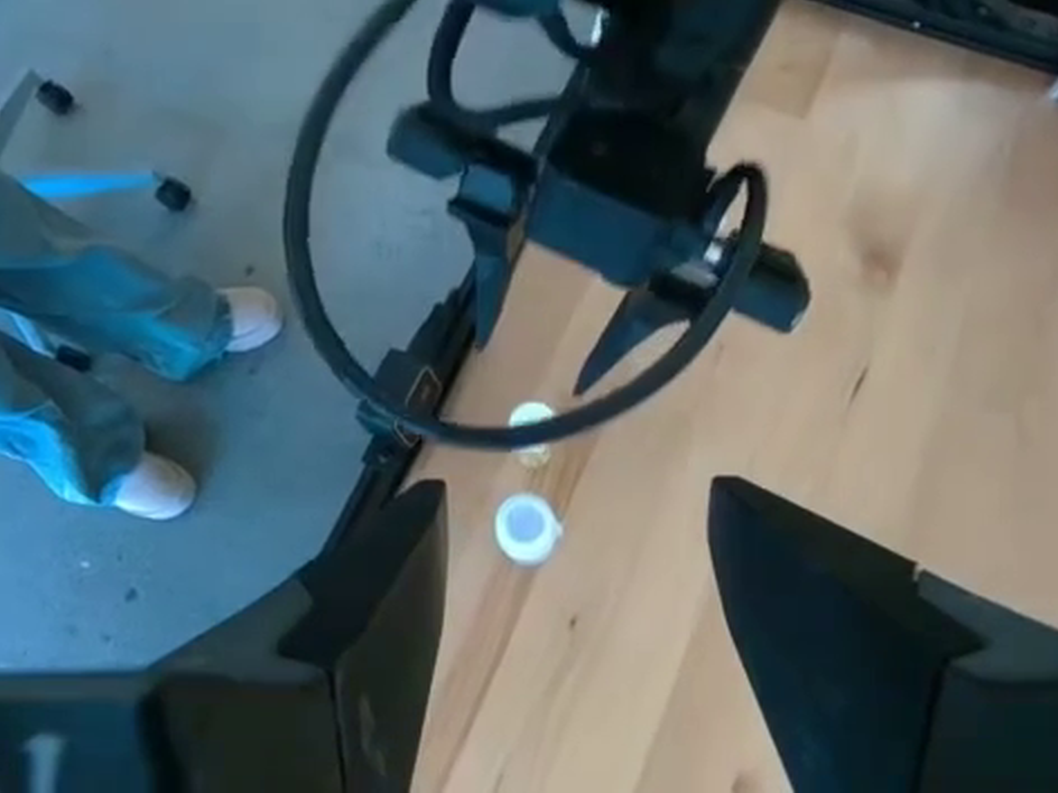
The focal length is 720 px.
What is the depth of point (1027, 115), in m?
0.511
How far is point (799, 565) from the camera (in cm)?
7.8
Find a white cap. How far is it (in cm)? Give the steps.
Position in the image: (527, 527)
Edges: (529, 493), (529, 563)
Span in the image = 563 - 493 = 70 px
Actual span ≈ 3.7 cm
Depth = focal length × actual span / span in the image = 720 × 3.7 / 70 = 38.1 cm
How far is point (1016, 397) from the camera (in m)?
0.447
